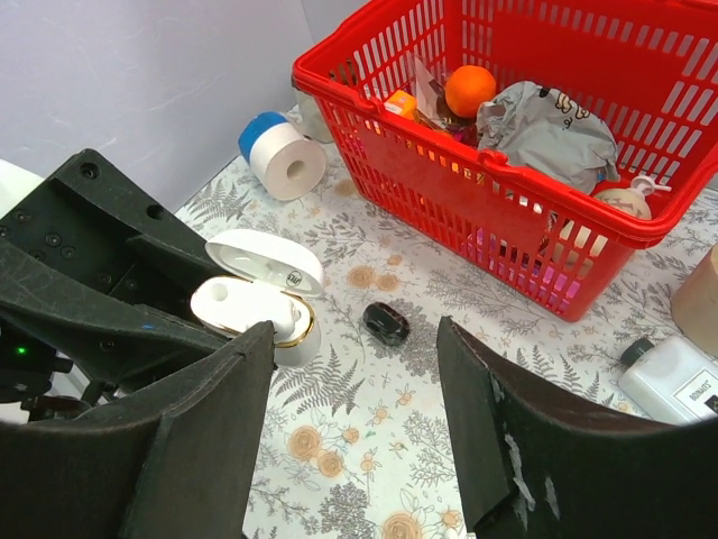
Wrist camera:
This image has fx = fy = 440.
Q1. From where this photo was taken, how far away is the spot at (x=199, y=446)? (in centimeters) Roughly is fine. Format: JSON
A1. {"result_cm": 8}

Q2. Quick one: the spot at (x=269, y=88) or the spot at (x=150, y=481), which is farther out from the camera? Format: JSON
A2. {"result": "spot at (x=269, y=88)"}

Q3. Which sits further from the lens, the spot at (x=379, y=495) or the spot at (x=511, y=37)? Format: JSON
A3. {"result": "spot at (x=511, y=37)"}

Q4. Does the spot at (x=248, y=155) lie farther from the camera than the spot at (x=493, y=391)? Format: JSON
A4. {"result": true}

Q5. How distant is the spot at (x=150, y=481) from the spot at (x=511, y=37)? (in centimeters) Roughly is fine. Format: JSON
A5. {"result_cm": 72}

